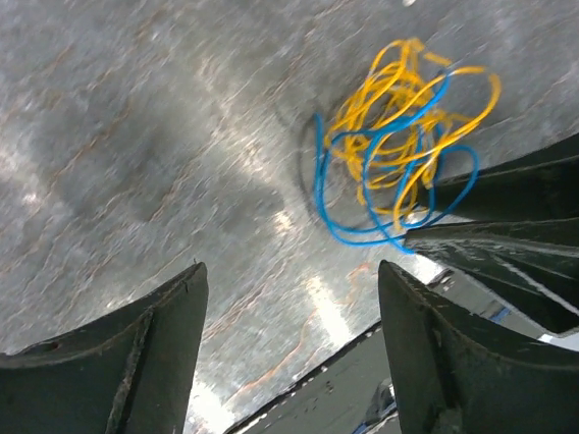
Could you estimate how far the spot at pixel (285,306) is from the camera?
19.6 cm
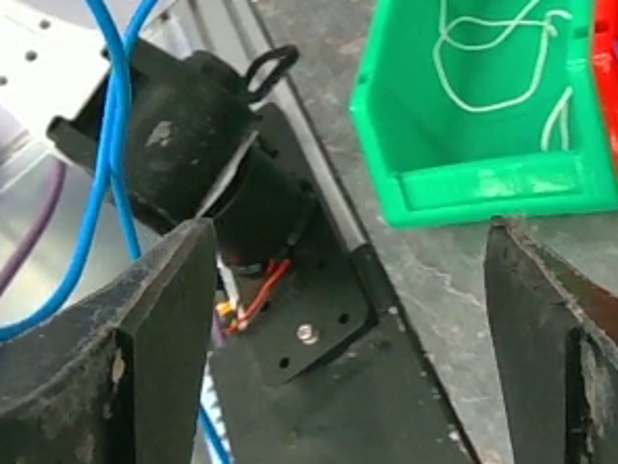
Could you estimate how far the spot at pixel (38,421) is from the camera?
7.2 cm
